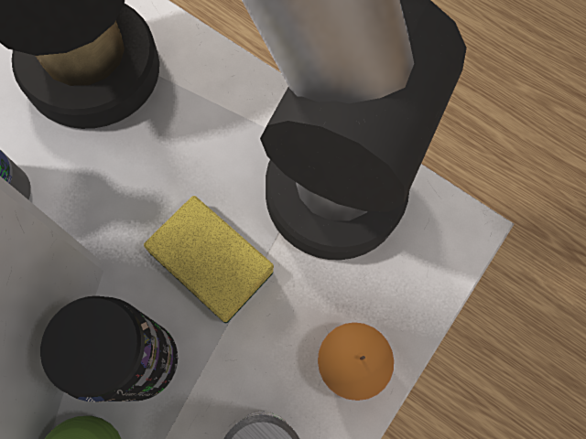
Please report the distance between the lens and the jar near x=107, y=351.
~33.3 centimetres
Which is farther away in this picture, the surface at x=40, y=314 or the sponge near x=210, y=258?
The sponge near x=210, y=258
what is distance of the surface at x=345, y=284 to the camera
~49.7 centimetres
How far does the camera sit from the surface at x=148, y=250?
~47.2 centimetres
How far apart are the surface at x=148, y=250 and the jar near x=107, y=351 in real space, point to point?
~15.0 centimetres
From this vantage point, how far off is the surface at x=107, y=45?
~48.4 centimetres
